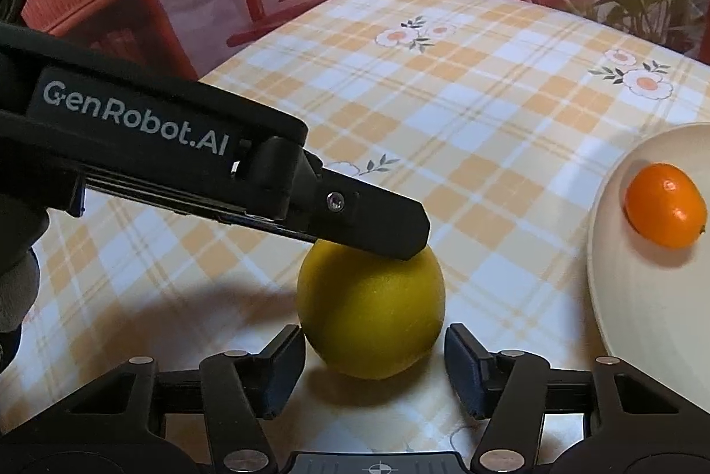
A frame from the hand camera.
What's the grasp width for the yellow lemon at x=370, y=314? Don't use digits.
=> five centimetres
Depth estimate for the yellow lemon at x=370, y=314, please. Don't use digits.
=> twelve centimetres
